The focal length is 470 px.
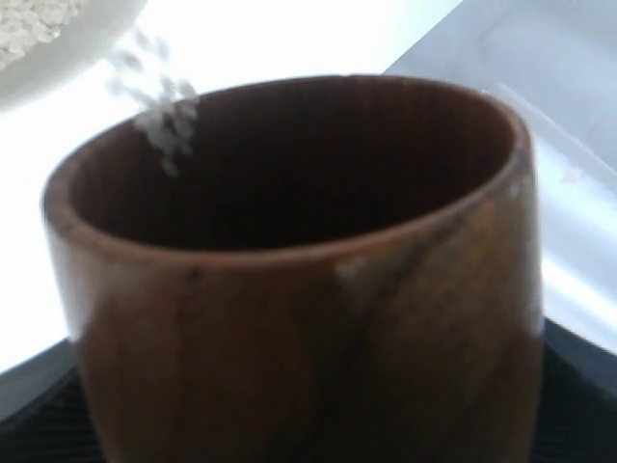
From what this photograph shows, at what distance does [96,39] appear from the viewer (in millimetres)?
163

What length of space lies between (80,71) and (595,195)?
761 millimetres

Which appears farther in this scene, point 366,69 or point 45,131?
point 366,69

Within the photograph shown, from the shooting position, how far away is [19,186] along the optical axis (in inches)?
9.28

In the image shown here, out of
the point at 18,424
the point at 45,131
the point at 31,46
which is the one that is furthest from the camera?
the point at 45,131

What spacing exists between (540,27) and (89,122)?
855mm

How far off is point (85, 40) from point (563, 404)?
0.553 ft

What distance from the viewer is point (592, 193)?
0.73 metres

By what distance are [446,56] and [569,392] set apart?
813 millimetres

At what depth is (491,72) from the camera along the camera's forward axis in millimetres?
807

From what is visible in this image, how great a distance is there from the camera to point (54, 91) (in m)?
0.16

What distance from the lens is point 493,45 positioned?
833 mm

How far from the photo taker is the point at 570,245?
0.70m

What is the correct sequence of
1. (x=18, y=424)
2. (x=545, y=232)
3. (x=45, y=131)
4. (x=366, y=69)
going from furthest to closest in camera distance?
(x=545, y=232)
(x=366, y=69)
(x=45, y=131)
(x=18, y=424)

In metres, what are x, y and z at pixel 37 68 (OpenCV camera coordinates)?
(-0.087, -0.046, 0.155)

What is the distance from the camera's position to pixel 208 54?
285mm

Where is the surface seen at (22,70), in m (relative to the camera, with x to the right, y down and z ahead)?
(-0.090, -0.045, 0.152)

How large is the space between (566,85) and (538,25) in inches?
5.02

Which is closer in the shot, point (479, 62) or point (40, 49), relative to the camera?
point (40, 49)

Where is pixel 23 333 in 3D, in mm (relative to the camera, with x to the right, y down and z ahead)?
(-193, 82, 325)

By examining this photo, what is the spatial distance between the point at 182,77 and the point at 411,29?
1.225ft

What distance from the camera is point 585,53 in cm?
82.1
